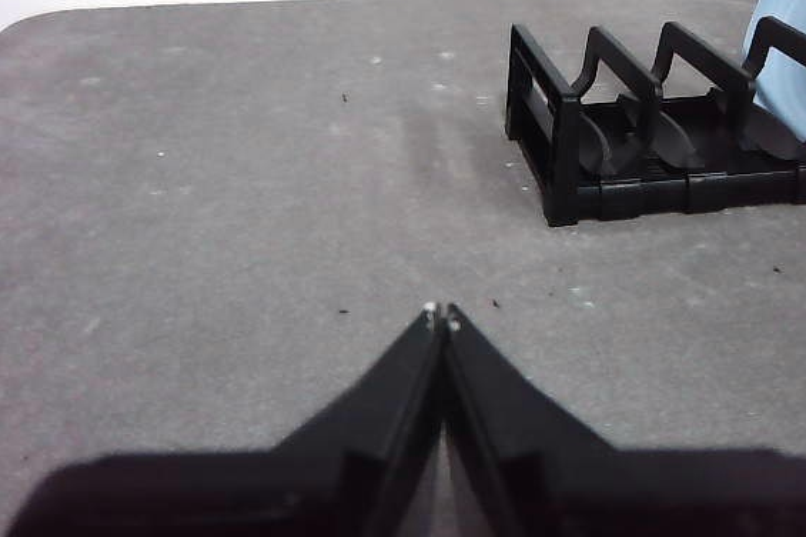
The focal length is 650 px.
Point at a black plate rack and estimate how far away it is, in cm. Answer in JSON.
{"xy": [645, 152], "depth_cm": 36.1}
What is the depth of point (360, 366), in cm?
27.7
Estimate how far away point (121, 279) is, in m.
0.325
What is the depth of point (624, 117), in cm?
43.5
